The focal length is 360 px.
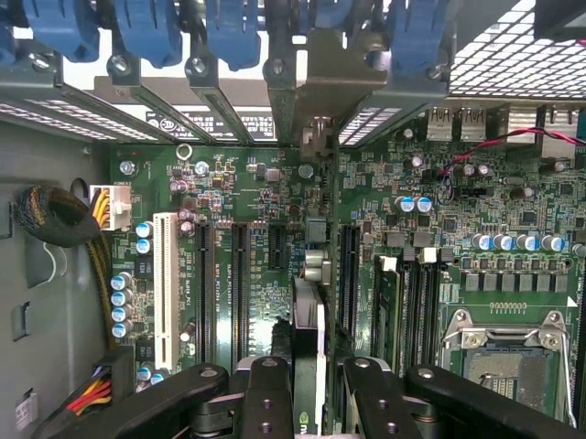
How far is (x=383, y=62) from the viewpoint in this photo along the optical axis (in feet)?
0.295

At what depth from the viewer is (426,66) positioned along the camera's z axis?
3.45 inches

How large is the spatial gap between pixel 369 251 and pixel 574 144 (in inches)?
4.43

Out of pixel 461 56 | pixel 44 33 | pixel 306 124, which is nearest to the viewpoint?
pixel 44 33

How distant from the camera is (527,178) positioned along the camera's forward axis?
20.5 centimetres

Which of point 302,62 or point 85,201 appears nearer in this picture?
point 302,62

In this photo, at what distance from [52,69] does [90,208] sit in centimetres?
9.4

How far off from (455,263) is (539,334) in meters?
0.066

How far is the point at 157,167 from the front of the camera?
20.2cm

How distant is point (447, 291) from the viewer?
209mm

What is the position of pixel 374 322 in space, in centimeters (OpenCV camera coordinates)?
(4.8, 5.7, 20.8)

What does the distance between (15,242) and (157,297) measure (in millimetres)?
73

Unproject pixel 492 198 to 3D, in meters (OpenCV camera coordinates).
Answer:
(0.115, -0.015, 0.205)

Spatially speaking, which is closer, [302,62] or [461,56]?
[302,62]

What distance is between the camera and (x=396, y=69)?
0.295 feet

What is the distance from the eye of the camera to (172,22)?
0.267 feet

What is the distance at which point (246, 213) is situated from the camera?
20.5cm

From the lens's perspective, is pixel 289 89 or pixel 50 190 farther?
pixel 50 190

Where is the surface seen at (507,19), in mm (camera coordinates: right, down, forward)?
(56, -53, 93)

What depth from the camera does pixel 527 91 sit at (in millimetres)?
156

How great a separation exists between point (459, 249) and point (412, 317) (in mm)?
48

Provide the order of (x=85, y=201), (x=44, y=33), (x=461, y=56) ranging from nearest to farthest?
(x=44, y=33), (x=461, y=56), (x=85, y=201)
